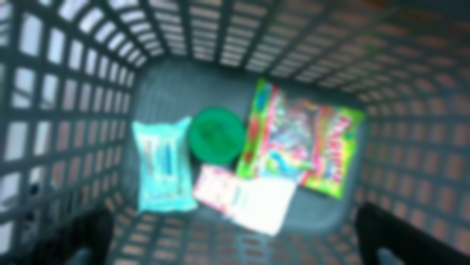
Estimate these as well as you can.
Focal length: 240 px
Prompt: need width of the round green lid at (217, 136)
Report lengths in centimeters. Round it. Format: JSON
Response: {"result_cm": 7}

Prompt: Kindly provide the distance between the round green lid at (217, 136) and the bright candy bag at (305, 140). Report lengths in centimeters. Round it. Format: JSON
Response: {"result_cm": 13}

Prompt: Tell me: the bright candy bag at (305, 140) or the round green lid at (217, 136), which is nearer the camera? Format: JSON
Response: {"result": "round green lid"}

